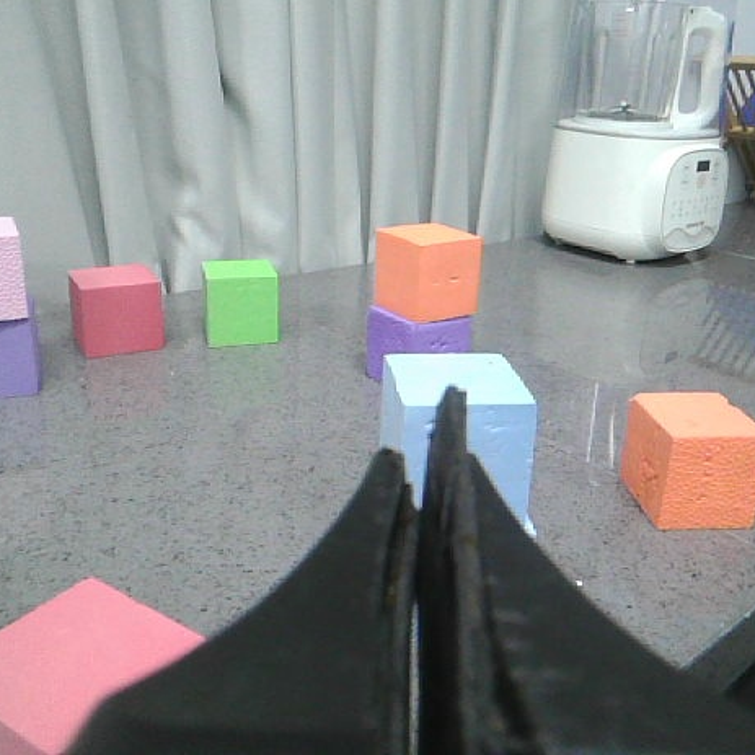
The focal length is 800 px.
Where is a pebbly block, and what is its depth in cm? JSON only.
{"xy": [695, 465], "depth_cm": 45.4}
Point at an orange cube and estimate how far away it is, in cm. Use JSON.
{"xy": [426, 264], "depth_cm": 58.9}
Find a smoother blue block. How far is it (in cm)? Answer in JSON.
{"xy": [503, 408], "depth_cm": 33.5}
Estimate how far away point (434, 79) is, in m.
1.00
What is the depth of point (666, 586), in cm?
41.6
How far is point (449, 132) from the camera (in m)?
1.02
